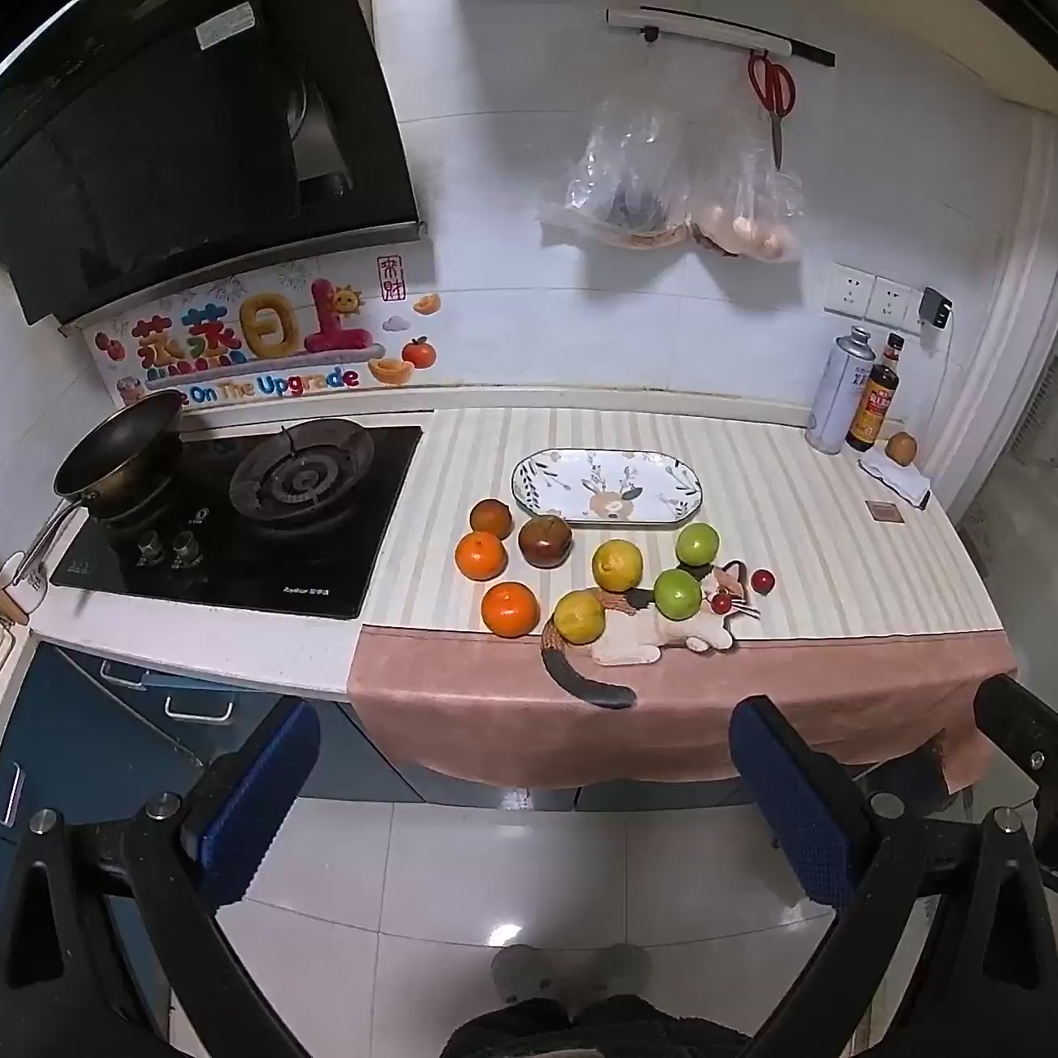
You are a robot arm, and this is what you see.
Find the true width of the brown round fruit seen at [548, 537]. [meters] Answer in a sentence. Measured across, the brown round fruit seen at [548, 537] comes to 0.066 m.
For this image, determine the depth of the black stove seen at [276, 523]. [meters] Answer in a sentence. In camera coordinates, the black stove seen at [276, 523] has a depth of 0.689 m.
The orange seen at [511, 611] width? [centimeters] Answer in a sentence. The orange seen at [511, 611] is approximately 6.6 cm in width.
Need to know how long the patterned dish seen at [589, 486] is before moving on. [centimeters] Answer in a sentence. At full length, the patterned dish seen at [589, 486] measures close to 27.9 cm.
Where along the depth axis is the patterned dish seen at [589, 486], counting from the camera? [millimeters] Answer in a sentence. From the lens, the patterned dish seen at [589, 486] is about 735 mm away.
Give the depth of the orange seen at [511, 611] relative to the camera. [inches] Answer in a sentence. The range from the camera to the orange seen at [511, 611] is 21.8 in.
